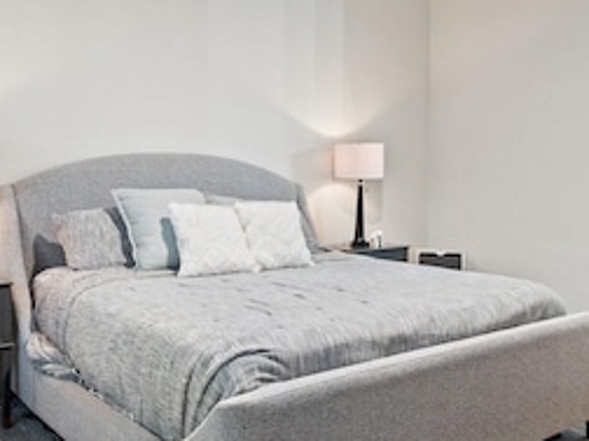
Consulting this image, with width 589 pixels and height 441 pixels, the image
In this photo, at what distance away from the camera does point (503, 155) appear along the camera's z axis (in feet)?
16.7

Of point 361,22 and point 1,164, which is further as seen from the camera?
point 361,22

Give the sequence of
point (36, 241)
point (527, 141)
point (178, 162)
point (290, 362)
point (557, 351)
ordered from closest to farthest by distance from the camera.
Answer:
point (290, 362), point (557, 351), point (36, 241), point (178, 162), point (527, 141)

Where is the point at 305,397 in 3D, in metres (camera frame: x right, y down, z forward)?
(0.03, 0.50, 2.09)

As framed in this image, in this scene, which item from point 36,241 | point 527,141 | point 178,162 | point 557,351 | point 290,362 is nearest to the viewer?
point 290,362

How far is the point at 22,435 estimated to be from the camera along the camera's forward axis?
316cm

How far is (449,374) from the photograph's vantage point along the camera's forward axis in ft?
8.18

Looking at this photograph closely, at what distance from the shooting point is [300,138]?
15.9 feet

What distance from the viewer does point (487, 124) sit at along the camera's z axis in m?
5.19

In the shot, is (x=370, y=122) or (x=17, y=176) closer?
(x=17, y=176)

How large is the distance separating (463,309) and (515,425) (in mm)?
471

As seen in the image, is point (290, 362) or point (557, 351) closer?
point (290, 362)

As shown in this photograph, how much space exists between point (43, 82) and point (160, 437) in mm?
2178

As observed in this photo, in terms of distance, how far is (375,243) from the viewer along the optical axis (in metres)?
5.00

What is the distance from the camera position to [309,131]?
4.91 m

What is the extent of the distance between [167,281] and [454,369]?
1279 millimetres

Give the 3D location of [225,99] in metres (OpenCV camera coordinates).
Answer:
(-0.43, -0.77, 4.44)

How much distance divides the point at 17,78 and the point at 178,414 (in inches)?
86.8

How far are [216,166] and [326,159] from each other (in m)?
1.02

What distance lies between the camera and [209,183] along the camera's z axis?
423cm

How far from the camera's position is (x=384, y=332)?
2491 mm

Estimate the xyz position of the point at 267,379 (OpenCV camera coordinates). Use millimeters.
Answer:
(-80, 463, 2137)

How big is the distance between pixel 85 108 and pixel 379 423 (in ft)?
8.03
